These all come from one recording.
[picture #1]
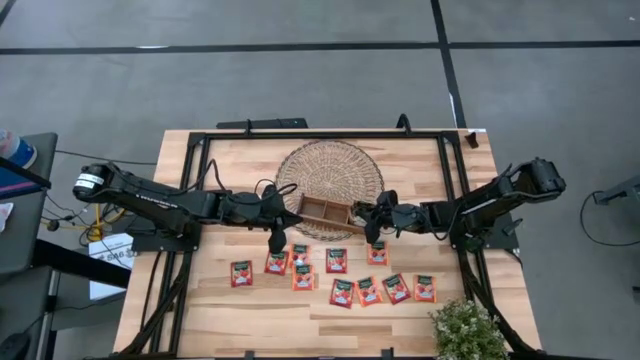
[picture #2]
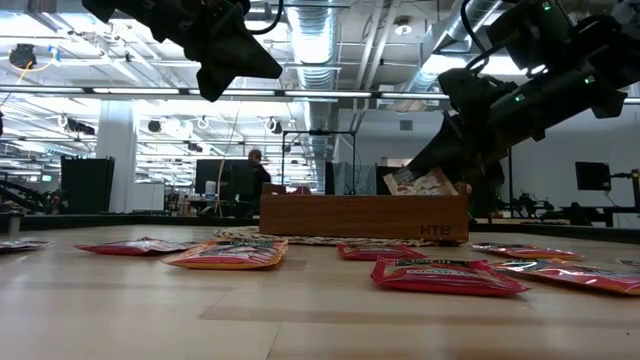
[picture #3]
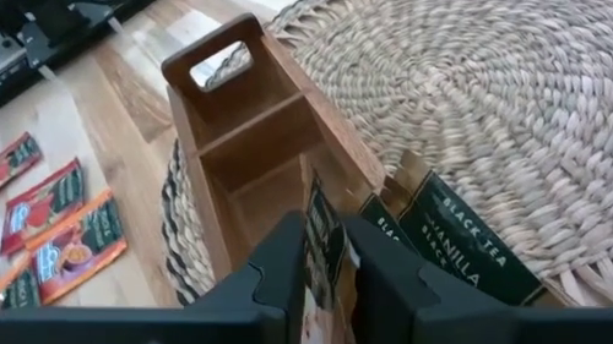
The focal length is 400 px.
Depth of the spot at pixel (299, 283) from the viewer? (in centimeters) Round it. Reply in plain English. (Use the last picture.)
The scene depth at the spot at pixel (299, 283) is 8 cm.

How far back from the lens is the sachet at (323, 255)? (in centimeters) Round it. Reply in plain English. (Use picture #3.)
The depth of the sachet at (323, 255) is 10 cm.

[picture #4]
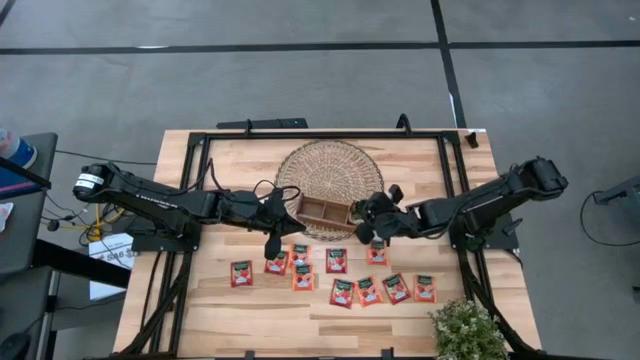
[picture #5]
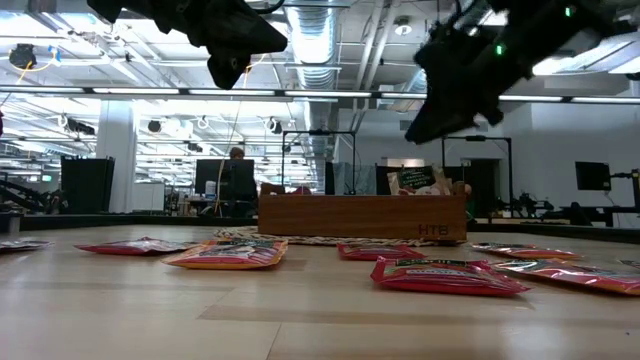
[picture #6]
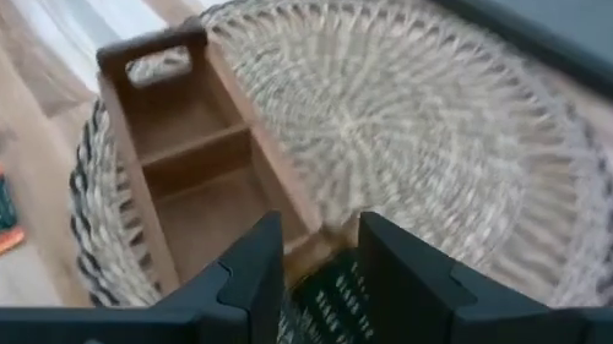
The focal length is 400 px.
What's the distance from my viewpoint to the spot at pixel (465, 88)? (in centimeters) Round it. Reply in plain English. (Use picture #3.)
Seen from the camera, the spot at pixel (465, 88) lies at a depth of 23 cm.

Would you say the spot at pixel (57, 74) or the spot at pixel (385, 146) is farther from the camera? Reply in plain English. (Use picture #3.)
Seen from the camera, of the spot at pixel (57, 74) and the spot at pixel (385, 146) the further one is the spot at pixel (57, 74).

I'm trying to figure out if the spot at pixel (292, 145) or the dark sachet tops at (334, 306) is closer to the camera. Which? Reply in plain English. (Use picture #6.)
Between the spot at pixel (292, 145) and the dark sachet tops at (334, 306), the one more in the foreground is the dark sachet tops at (334, 306).

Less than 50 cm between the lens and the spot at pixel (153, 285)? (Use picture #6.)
Yes

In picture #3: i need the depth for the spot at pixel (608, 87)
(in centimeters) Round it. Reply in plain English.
The range from the camera to the spot at pixel (608, 87) is 20 cm.

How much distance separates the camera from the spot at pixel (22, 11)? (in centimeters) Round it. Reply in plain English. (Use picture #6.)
The scene depth at the spot at pixel (22, 11) is 35 cm.

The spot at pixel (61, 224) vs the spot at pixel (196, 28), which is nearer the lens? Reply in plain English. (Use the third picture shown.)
Of the spot at pixel (196, 28) and the spot at pixel (61, 224), the one nearer the lens is the spot at pixel (61, 224).

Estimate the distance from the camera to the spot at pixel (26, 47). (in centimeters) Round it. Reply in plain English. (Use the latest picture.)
The z-distance from the camera to the spot at pixel (26, 47) is 33 cm.

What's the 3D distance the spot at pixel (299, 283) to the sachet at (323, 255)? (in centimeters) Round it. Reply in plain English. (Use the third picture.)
The spot at pixel (299, 283) and the sachet at (323, 255) sit about 2 cm from each other.

